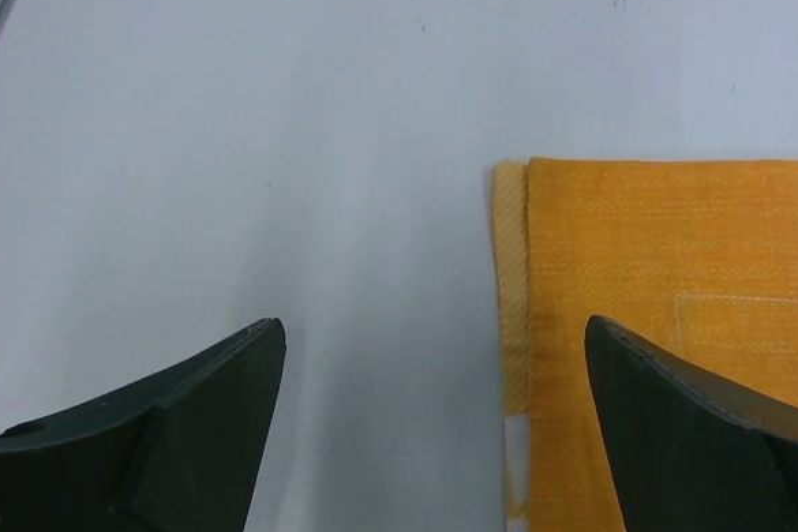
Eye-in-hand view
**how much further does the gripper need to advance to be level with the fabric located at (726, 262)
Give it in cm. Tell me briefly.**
Around 2.9 centimeters forward.

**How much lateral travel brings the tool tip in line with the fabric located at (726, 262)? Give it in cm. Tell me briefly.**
Roughly 9.5 centimeters right.

